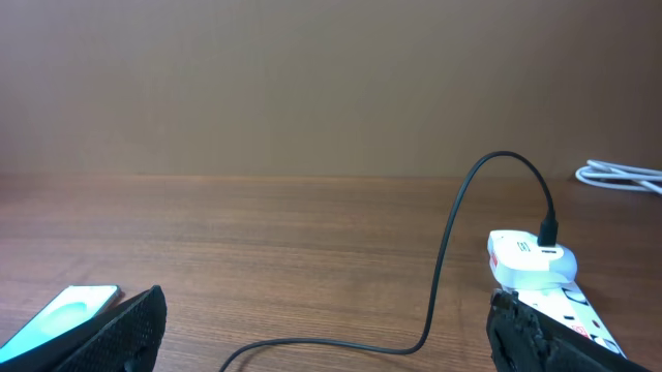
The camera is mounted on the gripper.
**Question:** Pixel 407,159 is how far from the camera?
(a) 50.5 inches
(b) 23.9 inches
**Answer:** b

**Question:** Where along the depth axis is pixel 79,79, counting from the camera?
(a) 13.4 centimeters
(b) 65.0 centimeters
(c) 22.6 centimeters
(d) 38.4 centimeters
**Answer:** b

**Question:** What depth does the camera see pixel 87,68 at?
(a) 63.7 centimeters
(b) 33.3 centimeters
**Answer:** a

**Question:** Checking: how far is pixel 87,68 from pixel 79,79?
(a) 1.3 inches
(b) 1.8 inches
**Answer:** a

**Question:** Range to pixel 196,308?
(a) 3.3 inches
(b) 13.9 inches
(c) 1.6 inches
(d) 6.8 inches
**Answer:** b

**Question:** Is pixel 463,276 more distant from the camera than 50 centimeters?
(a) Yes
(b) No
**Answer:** b

